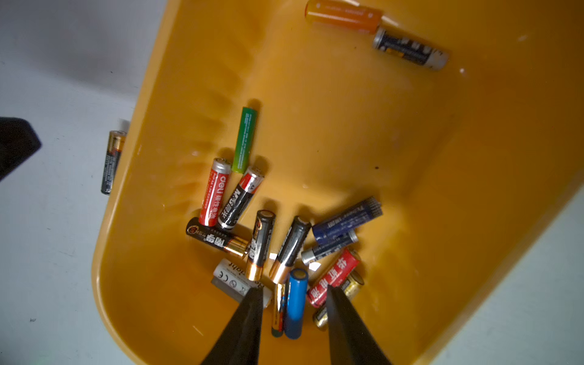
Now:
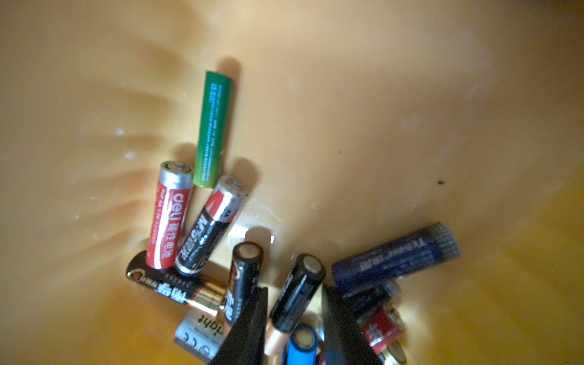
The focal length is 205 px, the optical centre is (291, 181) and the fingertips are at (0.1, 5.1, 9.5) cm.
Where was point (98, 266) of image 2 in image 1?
[170, 222]
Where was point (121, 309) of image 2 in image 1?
[179, 256]
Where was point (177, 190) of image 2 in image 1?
[222, 174]
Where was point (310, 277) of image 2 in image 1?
[302, 227]
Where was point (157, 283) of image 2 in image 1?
[205, 234]
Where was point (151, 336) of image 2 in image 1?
[198, 273]
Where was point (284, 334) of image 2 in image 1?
[286, 267]
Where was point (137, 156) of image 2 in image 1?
[199, 154]
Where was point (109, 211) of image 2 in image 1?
[179, 187]
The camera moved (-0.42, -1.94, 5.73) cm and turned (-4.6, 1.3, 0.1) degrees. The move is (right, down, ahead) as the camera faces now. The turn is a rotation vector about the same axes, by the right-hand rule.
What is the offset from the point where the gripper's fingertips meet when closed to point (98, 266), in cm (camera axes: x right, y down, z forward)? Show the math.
Match in image 1: (170, 222)
Lens distortion: small
With the camera's turn undone = (170, 222) rotated by (4.6, -1.3, -0.1) degrees = (165, 206)
Disparity in x = 165 - 98 = 67 px
Pixels from centre = 165 - 291 = -126 px
Depth = (focal length · move right - pixels from centre · move ahead) / disparity = (205 · (-0.42) - (-126) · 5.73) / 67 = (-86.1 - (-721.98)) / 67 = 635.88 / 67 = 9.5 cm
Right of the camera ≈ -9.0 cm
Down from the camera ≈ 3.7 cm
From the fingertips = (right, down, depth) - fingertips = (-9.0, 3.7, 9.5) - (0.1, 5.1, 9.5) = (-9.1, -1.4, 0.0) cm
If I closed now, would that point be between the fingertips? no
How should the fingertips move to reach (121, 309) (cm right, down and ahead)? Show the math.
Match in image 1: (179, 256)
Lens distortion: small
With the camera's turn undone = (179, 256) rotated by (4.6, -1.3, -0.1) degrees = (176, 239)
Disparity in y = 239 - 309 = -70 px
Pixels from centre = 239 - 181 = 58 px
Depth = (focal length · move down - pixels from centre · move ahead) / disparity = (205 · (-1.94) - 58 · 5.73) / (-70) = (-397.7 - 332.34) / (-70) = -730.04 / (-70) = 10.4 cm
Right of the camera ≈ -8.7 cm
Down from the camera ≈ 6.1 cm
From the fingertips = (right, down, depth) - fingertips = (-8.7, 6.1, 10.4) - (0.1, 5.1, 9.5) = (-8.8, 1.0, 0.9) cm
If I closed now, would that point be between the fingertips? no
